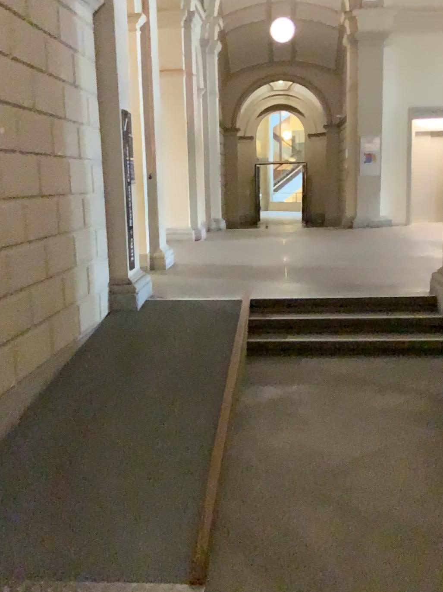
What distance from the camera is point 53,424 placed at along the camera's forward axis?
408 cm

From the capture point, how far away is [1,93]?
3941mm

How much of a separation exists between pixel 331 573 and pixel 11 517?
146 cm

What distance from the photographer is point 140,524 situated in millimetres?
3062

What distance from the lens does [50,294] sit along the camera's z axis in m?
4.80

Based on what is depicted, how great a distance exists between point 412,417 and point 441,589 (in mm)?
1891

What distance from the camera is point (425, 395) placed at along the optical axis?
488cm

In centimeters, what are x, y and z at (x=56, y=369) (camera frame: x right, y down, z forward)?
(-117, 52, 488)

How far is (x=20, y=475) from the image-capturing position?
3.49 metres

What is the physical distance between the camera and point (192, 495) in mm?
3286

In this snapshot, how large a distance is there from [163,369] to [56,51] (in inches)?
95.6

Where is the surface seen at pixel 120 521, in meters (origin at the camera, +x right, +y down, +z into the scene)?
(-0.45, 1.01, 3.09)

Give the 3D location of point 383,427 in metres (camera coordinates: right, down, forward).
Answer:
(1.02, 0.82, 4.29)

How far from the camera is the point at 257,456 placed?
389cm

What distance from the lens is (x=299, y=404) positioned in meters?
4.75
